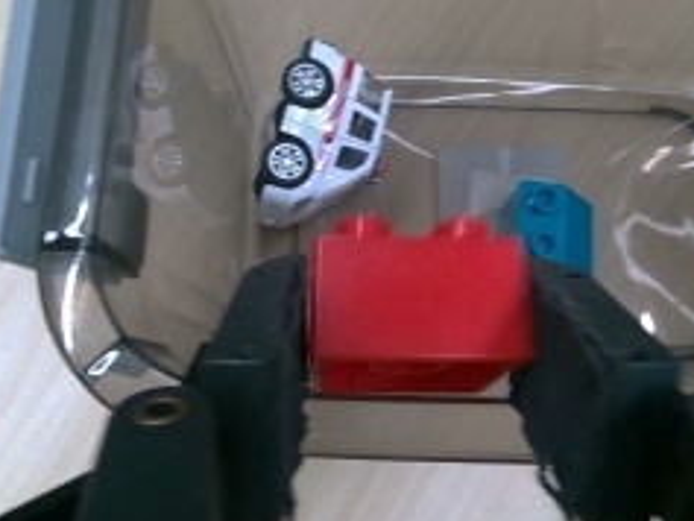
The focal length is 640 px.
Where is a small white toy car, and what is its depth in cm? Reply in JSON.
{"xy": [329, 121], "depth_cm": 21.2}
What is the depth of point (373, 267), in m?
0.097
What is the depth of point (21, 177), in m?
0.135
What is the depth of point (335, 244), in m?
0.098
